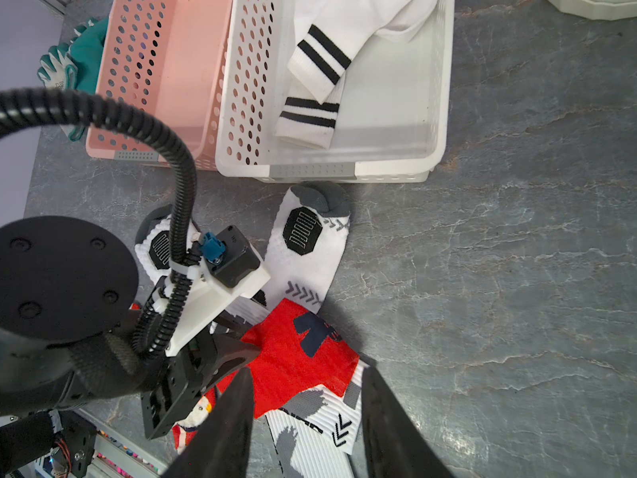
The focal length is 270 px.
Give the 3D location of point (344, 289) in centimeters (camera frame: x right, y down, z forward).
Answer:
(2.8, 5.1, 29.6)

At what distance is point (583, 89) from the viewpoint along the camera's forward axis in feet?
0.792

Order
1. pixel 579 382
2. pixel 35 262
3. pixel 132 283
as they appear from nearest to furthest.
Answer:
1. pixel 35 262
2. pixel 132 283
3. pixel 579 382

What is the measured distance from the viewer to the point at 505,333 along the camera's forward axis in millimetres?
247

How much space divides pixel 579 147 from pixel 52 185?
796 mm

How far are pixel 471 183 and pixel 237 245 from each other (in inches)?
8.81

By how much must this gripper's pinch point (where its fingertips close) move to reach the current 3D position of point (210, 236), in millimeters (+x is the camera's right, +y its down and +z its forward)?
(-68, -50, 81)

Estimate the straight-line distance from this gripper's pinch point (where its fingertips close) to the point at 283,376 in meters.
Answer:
0.202

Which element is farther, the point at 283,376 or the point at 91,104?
the point at 283,376

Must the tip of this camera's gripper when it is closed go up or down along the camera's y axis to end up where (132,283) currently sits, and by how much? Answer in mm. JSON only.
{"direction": "up", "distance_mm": 28}

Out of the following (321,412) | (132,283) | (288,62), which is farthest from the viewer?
(288,62)

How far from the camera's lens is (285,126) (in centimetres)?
32.0

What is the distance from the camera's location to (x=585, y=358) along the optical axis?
229 mm

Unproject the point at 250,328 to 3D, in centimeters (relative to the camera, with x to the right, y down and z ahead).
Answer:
(-7.7, 9.3, 29.8)

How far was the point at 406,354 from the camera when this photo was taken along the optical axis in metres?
0.271

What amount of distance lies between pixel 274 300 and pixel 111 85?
0.364 metres

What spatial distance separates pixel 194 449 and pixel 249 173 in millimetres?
218

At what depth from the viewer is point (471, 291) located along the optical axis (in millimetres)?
258

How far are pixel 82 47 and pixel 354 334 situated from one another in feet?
2.054

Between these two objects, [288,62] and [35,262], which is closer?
[35,262]

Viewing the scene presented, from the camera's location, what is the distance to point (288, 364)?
27.4 cm

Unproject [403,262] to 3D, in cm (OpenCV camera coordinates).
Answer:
(8.6, 2.2, 27.8)

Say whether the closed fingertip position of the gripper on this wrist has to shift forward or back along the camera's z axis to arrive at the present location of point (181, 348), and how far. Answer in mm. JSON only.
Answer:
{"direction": "forward", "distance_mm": 96}

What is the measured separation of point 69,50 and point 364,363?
0.681 metres

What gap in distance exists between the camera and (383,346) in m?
0.278

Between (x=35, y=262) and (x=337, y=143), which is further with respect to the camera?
(x=337, y=143)

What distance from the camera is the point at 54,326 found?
0.099 metres
